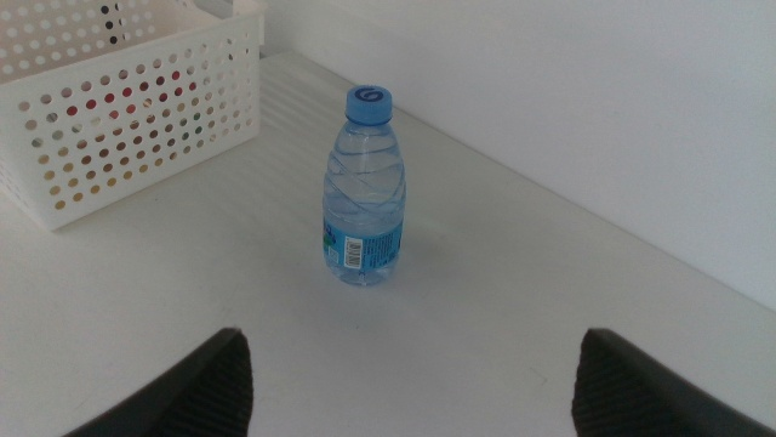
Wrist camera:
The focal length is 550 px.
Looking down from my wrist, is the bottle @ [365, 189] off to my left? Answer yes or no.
Yes.

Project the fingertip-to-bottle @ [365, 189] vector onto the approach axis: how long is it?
0.28 metres.

